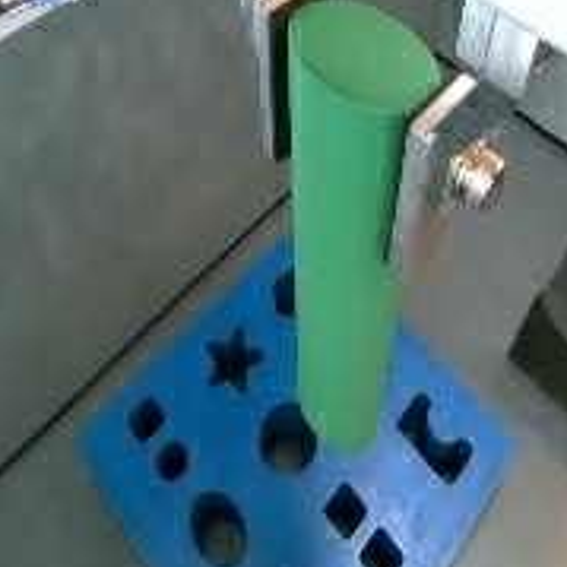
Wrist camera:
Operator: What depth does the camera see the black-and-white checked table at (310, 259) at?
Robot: I can't spot any black-and-white checked table.
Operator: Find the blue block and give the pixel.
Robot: (429, 527)
